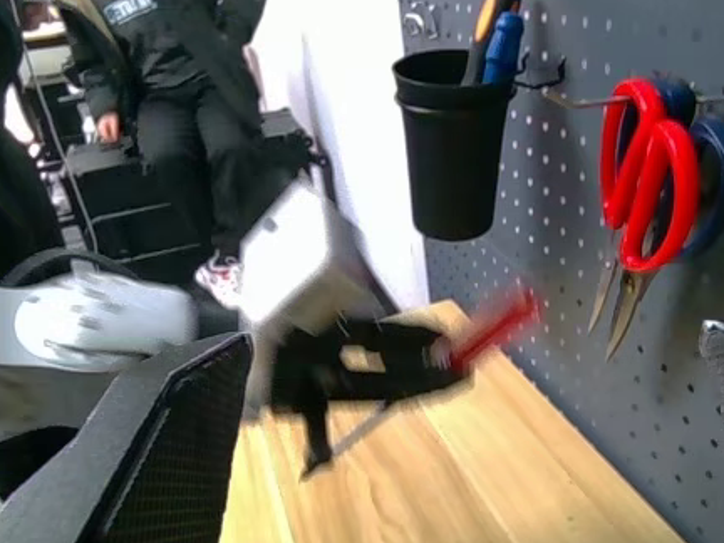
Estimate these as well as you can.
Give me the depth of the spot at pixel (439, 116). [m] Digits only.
0.433

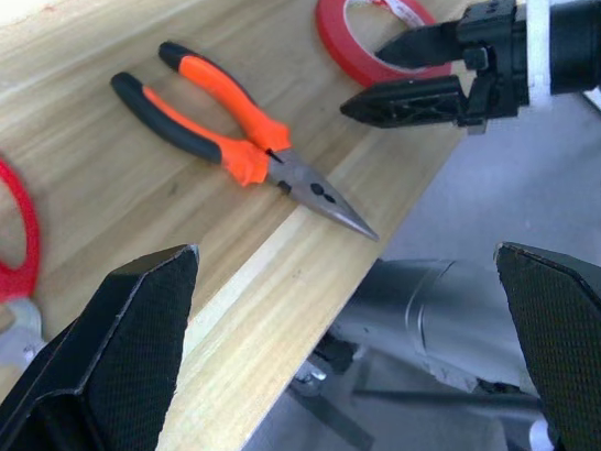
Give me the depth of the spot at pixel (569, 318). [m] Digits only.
0.073

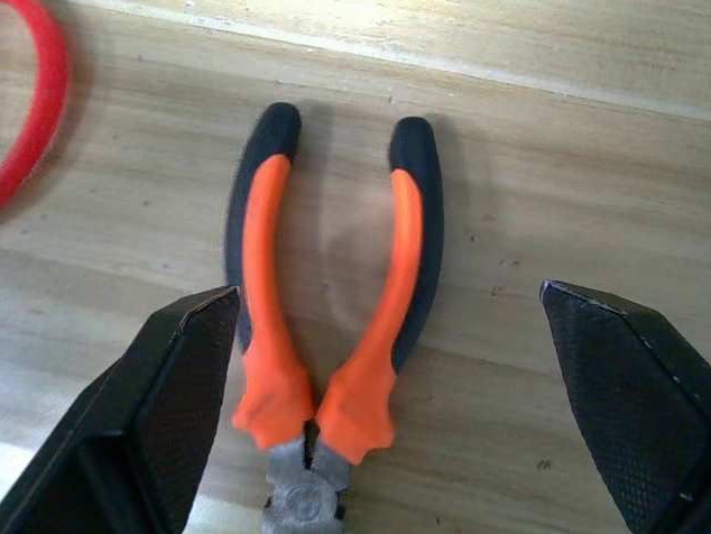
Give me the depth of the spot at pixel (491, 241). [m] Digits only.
0.136

